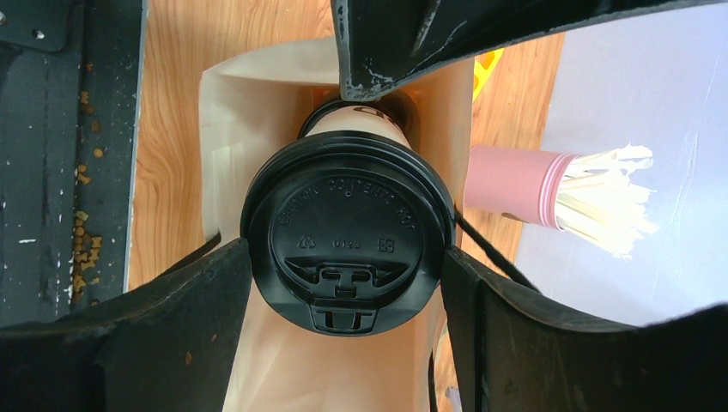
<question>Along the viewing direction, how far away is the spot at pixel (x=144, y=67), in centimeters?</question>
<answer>29.6 centimeters from the camera.</answer>
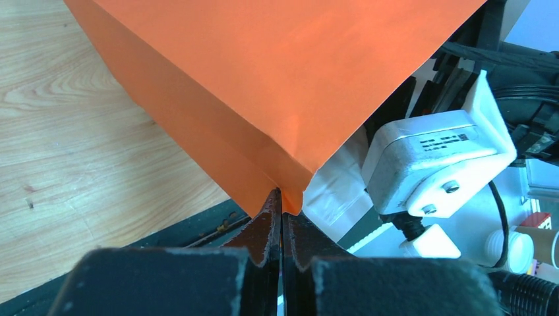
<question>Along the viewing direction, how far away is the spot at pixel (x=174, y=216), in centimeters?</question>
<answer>32.3 centimeters from the camera.</answer>
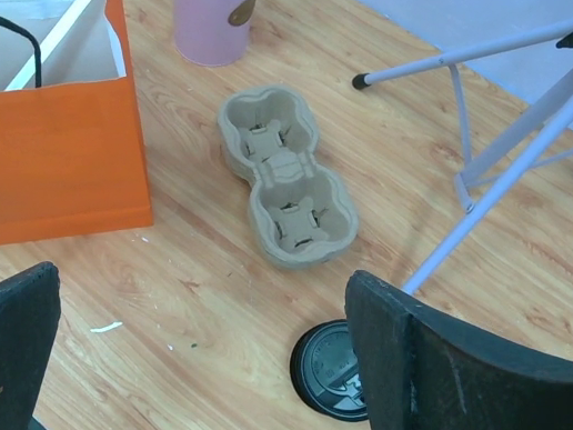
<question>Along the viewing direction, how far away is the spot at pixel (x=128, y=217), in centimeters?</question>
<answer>50.5 centimeters from the camera.</answer>
